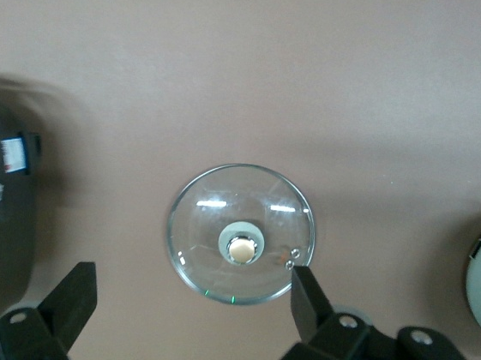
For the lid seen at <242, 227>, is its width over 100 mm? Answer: Yes
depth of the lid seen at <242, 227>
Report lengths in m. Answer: ~0.514 m
